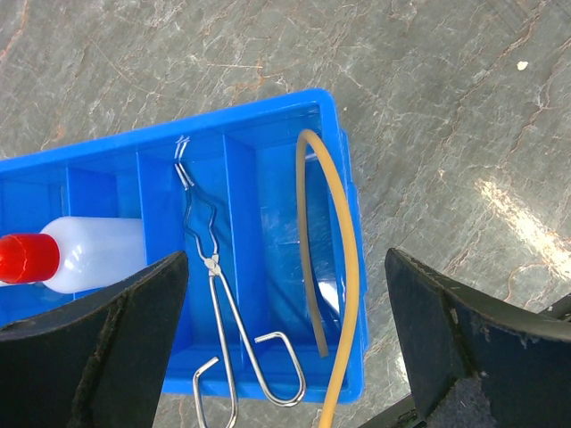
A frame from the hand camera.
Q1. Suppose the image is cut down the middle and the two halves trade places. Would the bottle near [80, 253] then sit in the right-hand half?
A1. yes

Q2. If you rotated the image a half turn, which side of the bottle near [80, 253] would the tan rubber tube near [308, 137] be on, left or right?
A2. left

